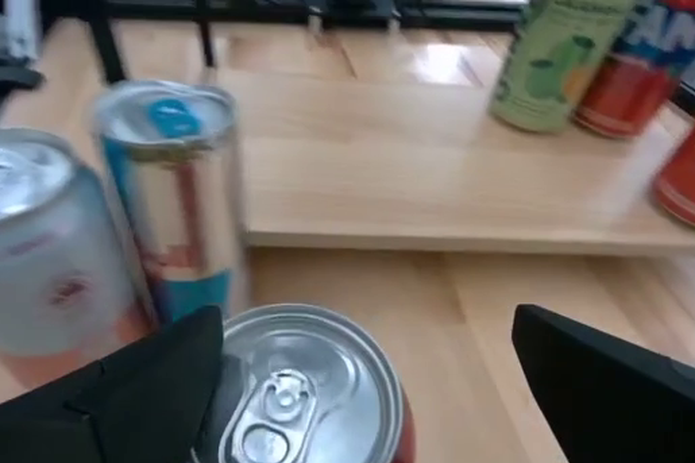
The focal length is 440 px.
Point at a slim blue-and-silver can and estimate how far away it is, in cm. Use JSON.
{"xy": [165, 122], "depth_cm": 15.6}
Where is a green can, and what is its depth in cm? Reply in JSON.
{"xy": [567, 31], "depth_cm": 29.0}
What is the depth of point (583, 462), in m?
0.08
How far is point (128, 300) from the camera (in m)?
0.19
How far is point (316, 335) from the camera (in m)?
0.12
